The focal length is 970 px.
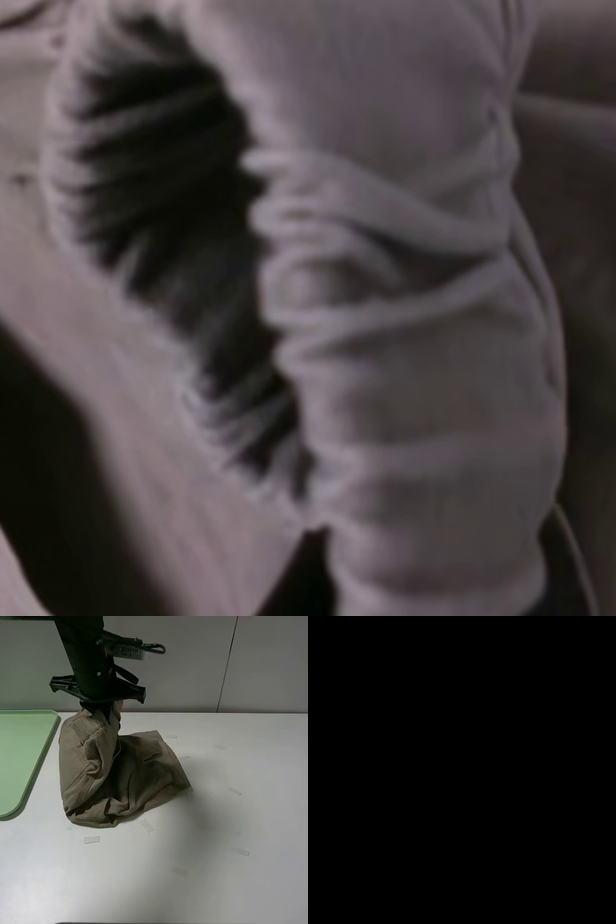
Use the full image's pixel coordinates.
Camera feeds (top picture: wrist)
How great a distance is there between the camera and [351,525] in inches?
3.48

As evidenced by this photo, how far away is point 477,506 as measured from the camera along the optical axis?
9.3 cm

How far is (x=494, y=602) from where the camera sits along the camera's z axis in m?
0.092

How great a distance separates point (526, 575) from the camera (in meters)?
0.095
